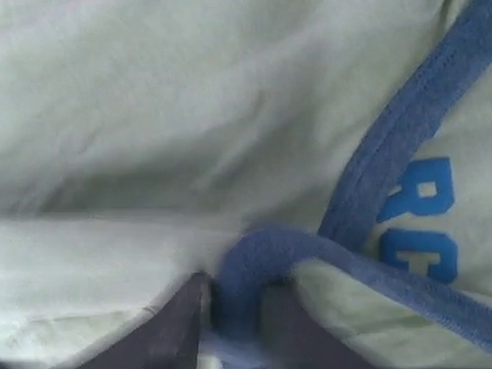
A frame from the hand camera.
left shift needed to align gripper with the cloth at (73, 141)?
Yep
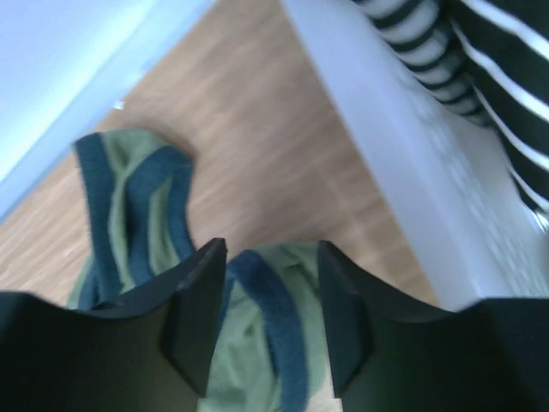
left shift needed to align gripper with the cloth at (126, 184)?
Yep
